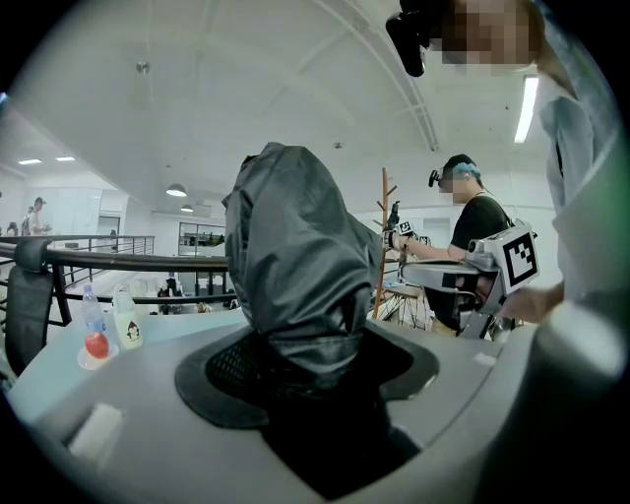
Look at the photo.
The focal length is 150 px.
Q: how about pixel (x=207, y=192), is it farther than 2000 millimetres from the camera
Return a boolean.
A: True
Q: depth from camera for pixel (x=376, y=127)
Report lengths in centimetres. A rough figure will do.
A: The distance from the camera to pixel (x=376, y=127) is 233 centimetres.
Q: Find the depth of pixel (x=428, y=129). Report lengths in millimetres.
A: The range from the camera to pixel (x=428, y=129) is 1825 millimetres.
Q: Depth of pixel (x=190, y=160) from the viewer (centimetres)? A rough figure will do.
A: Pixel (x=190, y=160) is at a depth of 310 centimetres.
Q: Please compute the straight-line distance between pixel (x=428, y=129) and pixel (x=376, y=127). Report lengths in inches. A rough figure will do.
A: The 3D distance between pixel (x=428, y=129) and pixel (x=376, y=127) comes to 39 inches.
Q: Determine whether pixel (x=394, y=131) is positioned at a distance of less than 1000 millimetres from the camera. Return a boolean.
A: False
